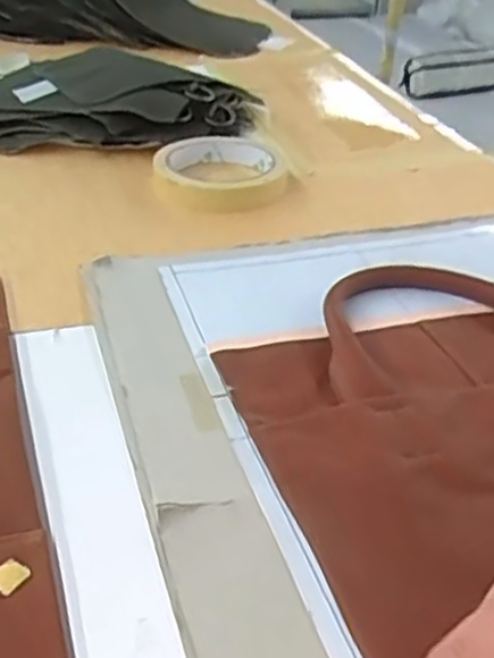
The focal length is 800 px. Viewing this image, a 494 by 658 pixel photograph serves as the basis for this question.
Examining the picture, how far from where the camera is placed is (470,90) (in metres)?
2.73

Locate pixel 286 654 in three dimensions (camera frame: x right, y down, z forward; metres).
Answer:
(0.013, 0.109, 0.270)

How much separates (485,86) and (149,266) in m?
2.56

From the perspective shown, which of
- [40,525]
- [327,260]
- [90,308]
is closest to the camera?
[40,525]

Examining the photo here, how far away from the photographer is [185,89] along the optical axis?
0.66 m

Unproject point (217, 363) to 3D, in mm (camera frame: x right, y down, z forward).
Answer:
(-15, 17, 403)

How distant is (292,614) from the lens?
0.28 m

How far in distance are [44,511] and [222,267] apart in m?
0.22

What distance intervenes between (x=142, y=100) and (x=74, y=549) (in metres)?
0.42

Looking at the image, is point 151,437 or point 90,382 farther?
point 90,382

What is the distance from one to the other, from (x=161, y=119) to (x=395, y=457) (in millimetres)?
381

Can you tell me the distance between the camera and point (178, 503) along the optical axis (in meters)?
0.32

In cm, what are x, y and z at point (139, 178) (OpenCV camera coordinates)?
(-8.2, -11.4, 60.2)

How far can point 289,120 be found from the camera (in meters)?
0.71

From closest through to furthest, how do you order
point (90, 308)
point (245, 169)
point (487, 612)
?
1. point (487, 612)
2. point (90, 308)
3. point (245, 169)

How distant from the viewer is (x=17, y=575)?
0.28 meters

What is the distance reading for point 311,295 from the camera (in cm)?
46.2

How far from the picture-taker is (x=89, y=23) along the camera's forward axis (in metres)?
0.88

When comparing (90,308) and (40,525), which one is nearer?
(40,525)

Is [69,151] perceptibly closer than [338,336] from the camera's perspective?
No

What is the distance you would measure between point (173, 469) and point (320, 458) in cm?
6.2

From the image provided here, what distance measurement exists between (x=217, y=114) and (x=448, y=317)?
0.31 m

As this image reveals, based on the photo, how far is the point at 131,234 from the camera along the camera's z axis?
1.769 feet
